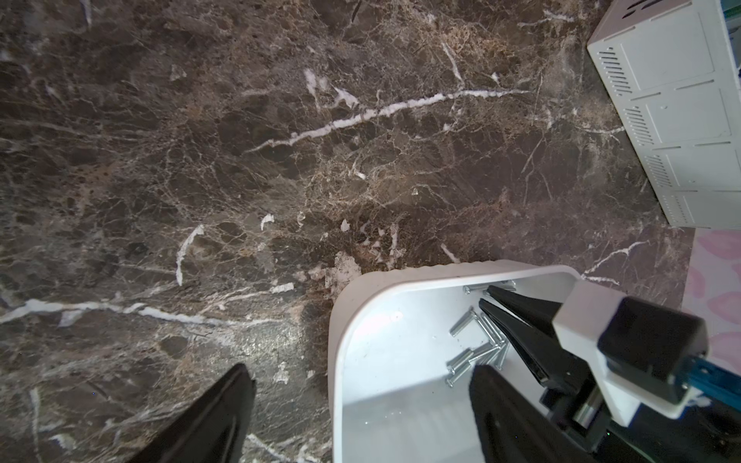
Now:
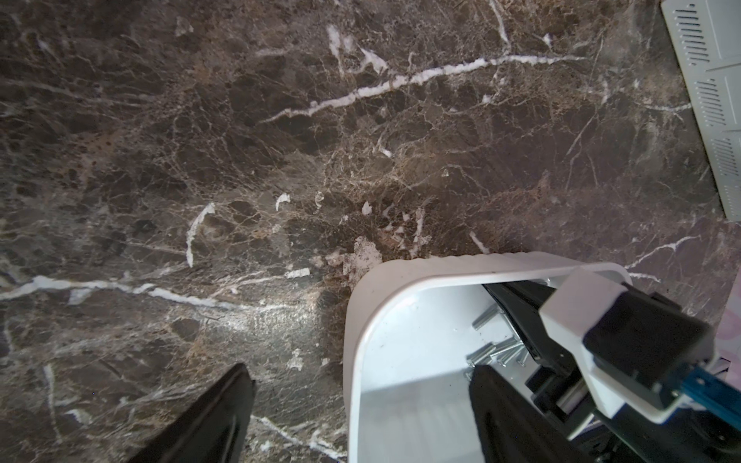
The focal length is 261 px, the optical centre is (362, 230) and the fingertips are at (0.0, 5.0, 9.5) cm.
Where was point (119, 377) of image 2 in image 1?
[106, 399]
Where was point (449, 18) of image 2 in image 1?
[409, 61]
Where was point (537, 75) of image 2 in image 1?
[489, 106]
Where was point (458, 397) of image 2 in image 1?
[441, 404]
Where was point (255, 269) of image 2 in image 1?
[241, 285]
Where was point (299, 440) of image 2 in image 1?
[287, 457]
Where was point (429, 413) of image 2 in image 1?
[413, 421]
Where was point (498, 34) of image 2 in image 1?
[452, 74]
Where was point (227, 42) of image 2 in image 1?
[216, 85]
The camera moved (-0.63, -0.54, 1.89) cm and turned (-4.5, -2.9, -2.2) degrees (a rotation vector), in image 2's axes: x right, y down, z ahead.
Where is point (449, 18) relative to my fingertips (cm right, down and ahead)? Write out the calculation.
Match in image 1: (409, 61)
Lens distortion: small
With the camera's turn undone = (409, 61) rotated by (4.5, 2.9, 2.2) degrees = (433, 30)
Shift in x = 433 - 449 = -16 px
Pixels from centre = 433 - 362 = 71 px
Depth = (focal length * move right - pixels from centre * move ahead) / shift = (261 * (-0.63) - 71 * 1.89) / (-16) = (-164.43 - 134.19) / (-16) = -298.62 / (-16) = 18.7 cm
Right of the camera ~ 6.2 cm
Down from the camera ~ -14.3 cm
From the fingertips = (right, down, depth) - fingertips = (6.2, -14.3, 18.7) - (0.0, 5.0, 9.5) = (6.2, -19.3, 9.2) cm
Would closing now pinch that exact spot? no
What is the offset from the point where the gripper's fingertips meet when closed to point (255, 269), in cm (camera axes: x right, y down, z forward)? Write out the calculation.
Match in image 1: (241, 285)
Lens distortion: small, but non-square pixels can throw off triangulation
Estimated depth ~ 18.0 cm
Right of the camera ~ -7.4 cm
Down from the camera ~ 2.5 cm
From the fingertips = (right, down, depth) - fingertips = (-7.4, 2.5, 18.0) - (0.0, 5.0, 9.5) = (-7.4, -2.5, 8.5) cm
Would closing now pinch that exact spot? no
